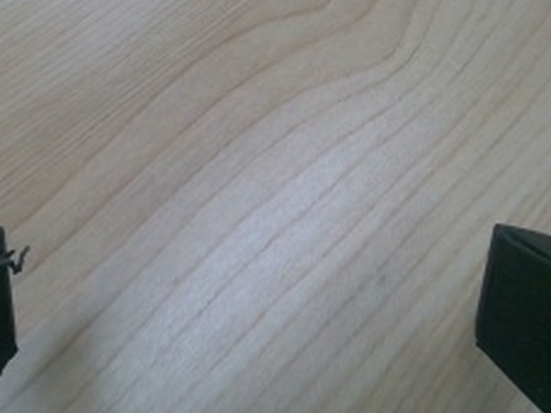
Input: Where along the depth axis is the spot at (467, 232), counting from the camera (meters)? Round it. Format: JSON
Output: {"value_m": 0.13}
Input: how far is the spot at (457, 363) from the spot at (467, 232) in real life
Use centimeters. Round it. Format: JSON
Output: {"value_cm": 3}
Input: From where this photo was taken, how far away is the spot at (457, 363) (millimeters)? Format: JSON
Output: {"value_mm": 115}
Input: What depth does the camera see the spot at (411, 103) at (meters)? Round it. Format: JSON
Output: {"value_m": 0.14}
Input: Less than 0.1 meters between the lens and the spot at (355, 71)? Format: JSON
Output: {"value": false}
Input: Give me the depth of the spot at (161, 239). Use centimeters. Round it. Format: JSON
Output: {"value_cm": 12}
